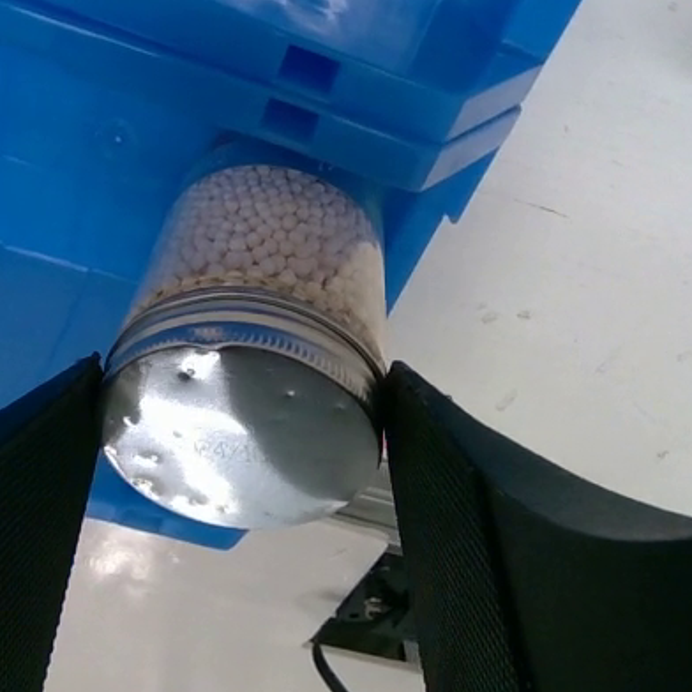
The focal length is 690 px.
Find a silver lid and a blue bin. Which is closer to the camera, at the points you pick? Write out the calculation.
Silver lid: pixel (239, 422), depth ≈ 12.9 cm
Blue bin: pixel (396, 2), depth ≈ 19.2 cm
Compare the depths: 12.9 < 19.2
Answer: silver lid
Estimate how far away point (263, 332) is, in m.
0.122
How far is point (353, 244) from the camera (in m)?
0.151
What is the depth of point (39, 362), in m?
0.250
